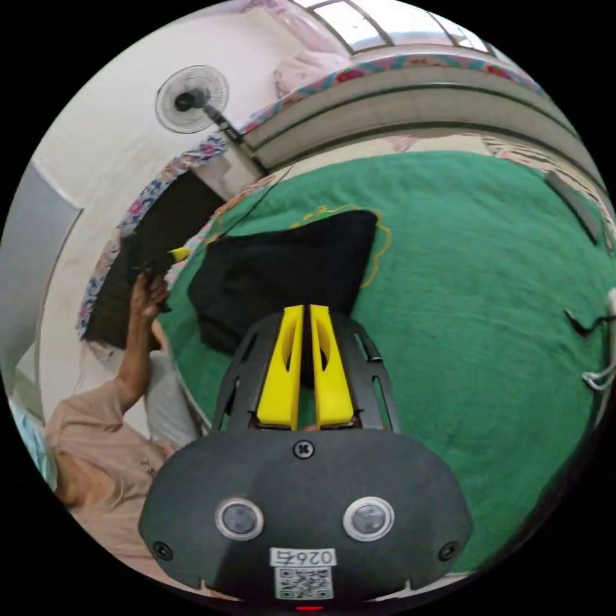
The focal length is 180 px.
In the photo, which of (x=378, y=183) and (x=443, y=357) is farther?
(x=378, y=183)

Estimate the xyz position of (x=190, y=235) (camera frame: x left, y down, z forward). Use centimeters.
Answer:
(86.6, -57.6, 108.4)

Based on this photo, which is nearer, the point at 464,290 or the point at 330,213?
the point at 464,290

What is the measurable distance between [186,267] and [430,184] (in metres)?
1.17

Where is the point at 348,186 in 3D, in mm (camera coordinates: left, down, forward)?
(-99, -318, 381)

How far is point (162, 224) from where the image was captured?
90.8 cm

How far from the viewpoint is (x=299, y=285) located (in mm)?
314

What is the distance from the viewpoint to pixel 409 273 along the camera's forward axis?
226mm

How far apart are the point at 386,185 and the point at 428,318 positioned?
12.42 inches

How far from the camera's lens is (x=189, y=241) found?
3.451 feet

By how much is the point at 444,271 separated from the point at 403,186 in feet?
0.75

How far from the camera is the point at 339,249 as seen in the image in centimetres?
29.8

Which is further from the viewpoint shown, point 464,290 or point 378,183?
point 378,183

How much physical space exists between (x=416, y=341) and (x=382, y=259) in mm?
134

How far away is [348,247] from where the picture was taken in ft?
0.94

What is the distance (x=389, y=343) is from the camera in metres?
0.21

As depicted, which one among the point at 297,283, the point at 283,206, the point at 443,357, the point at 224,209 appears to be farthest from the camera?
the point at 224,209

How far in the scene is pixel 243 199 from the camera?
82.1cm

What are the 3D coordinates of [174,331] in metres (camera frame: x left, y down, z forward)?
(0.547, 0.069, 0.620)

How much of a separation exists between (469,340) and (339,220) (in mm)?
295

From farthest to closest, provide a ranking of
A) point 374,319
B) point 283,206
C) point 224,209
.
point 224,209 > point 283,206 > point 374,319

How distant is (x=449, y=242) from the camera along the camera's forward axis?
20.6cm

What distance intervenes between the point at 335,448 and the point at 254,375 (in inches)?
1.79
